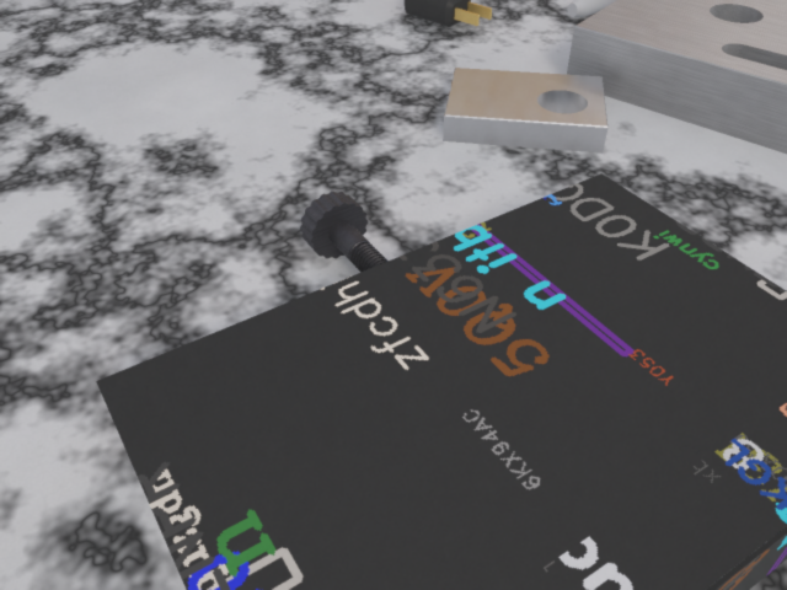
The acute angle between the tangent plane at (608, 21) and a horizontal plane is 0 deg.
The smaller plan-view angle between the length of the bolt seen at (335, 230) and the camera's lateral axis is 57 deg.
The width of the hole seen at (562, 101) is 0.9 inches.
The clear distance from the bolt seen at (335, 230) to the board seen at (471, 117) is 3.1 inches.
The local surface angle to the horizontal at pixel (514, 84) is 0 deg.
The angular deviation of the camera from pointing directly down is 48 deg.
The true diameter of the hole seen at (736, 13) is 1.0 inches.
